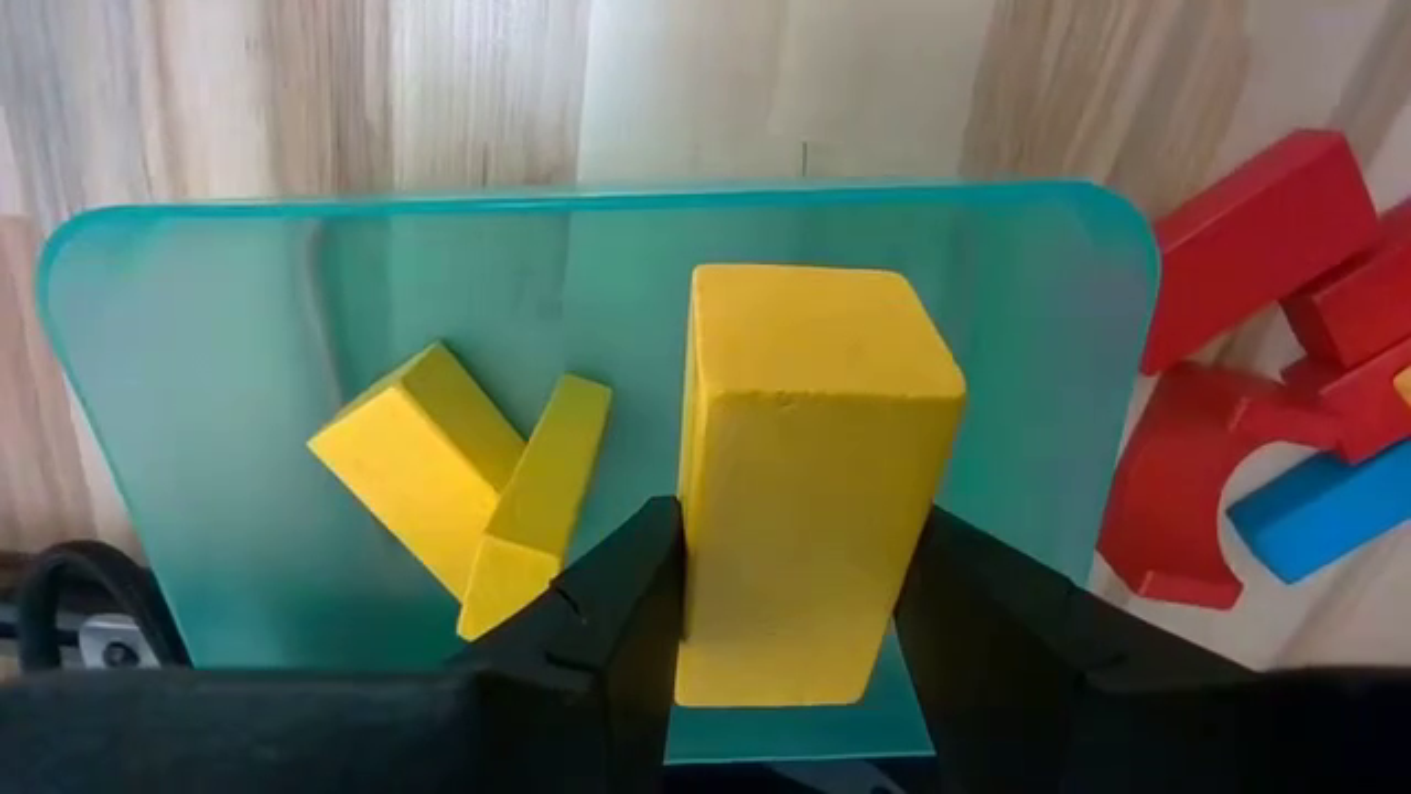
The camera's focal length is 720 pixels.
(1) Would a 0.01 m slot accommodate the yellow block widthwise?
Solution: no
(2) Which is closest to the camera between the green tray and the yellow block?
Solution: the yellow block
(3) Q: distance between the yellow block at [814, 462] and the green tray at [199, 351] (m)?
Solution: about 0.186 m
